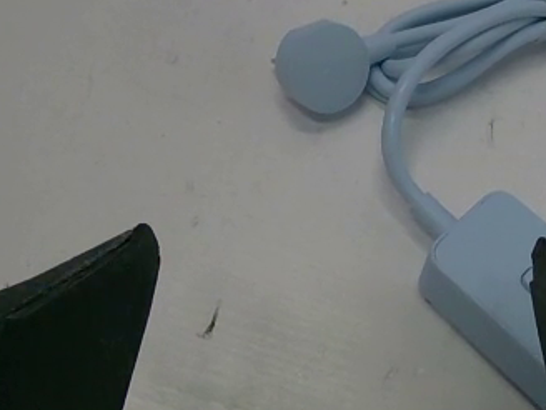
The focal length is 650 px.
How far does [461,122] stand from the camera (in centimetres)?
27.9

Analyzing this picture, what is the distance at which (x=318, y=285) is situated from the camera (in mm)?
239

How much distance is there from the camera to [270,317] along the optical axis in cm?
23.3

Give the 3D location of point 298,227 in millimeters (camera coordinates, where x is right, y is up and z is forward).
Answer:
(10, -8, 251)

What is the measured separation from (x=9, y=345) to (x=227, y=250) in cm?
15.1

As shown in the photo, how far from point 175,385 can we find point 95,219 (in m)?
0.070

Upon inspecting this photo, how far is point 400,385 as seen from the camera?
221 millimetres

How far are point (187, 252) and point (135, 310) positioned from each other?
10.2 centimetres

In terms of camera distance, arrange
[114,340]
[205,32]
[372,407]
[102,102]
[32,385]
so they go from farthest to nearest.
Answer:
[205,32], [102,102], [372,407], [114,340], [32,385]

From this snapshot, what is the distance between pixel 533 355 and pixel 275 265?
9.6 centimetres

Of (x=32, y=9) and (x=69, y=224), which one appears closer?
(x=69, y=224)

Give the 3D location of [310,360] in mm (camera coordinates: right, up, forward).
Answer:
(13, -53, 225)

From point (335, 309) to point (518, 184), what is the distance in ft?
0.318

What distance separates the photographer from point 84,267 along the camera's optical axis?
0.124 metres

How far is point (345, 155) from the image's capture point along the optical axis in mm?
268

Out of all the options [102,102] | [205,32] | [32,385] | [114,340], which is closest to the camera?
[32,385]

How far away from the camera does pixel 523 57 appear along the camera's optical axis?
300 millimetres

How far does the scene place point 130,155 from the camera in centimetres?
26.7

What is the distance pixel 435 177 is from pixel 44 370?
7.53 inches

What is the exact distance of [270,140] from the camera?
0.272 m

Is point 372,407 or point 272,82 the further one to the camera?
point 272,82

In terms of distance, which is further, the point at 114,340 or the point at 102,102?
the point at 102,102

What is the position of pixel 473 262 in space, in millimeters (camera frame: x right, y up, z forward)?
(68, -20, 215)
